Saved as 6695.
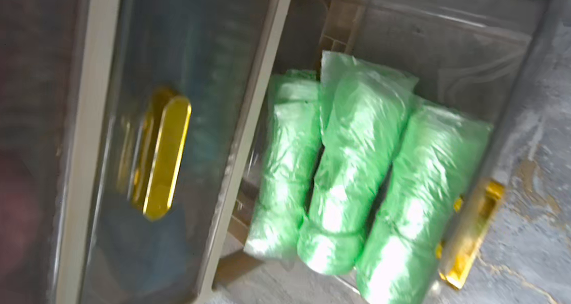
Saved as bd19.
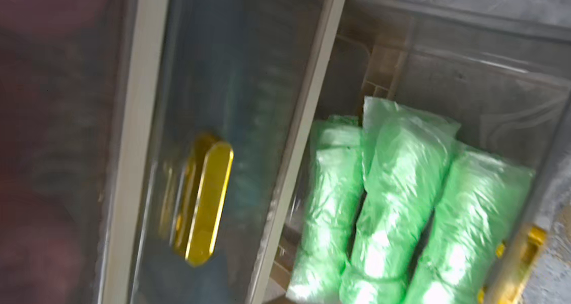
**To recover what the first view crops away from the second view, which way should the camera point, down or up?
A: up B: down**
A

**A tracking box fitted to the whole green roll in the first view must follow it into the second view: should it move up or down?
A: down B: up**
A

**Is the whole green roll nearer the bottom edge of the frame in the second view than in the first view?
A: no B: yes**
B

